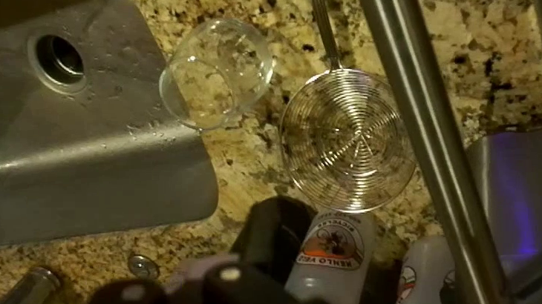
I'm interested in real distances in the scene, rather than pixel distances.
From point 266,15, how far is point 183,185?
0.34 m

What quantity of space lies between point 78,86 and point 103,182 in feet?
0.58

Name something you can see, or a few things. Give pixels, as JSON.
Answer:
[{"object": "handle", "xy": [425, 104]}]

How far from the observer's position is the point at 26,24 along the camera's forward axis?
937 mm

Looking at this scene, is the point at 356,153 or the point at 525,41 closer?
the point at 525,41

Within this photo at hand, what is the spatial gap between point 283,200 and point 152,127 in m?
0.41

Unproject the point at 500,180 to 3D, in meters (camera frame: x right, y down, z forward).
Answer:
(0.188, 0.023, 0.429)

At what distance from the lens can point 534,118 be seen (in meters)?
0.49

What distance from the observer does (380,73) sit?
51.6 cm

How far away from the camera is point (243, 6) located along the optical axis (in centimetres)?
52.8

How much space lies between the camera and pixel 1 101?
3.423ft

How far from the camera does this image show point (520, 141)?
46.4cm

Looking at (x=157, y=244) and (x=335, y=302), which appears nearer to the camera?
(x=335, y=302)

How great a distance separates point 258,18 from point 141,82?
44.0cm

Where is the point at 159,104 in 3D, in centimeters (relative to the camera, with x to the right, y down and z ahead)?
(-18.2, -7.7, 92.7)

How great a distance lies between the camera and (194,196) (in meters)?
0.75

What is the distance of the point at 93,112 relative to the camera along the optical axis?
3.241ft

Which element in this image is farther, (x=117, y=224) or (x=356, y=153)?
(x=117, y=224)
